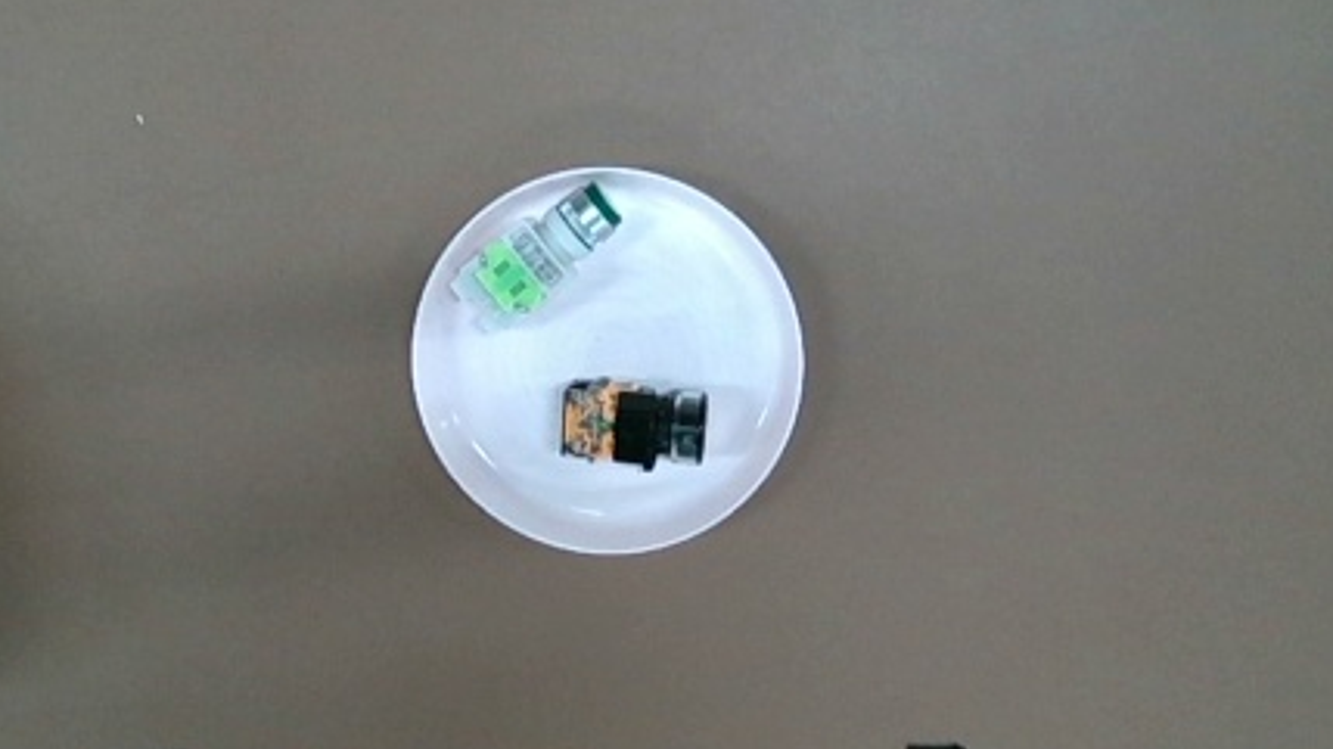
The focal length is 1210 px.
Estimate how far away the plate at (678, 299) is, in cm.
56.6
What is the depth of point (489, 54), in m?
0.560
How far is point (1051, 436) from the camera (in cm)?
56.9
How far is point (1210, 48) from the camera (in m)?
0.537
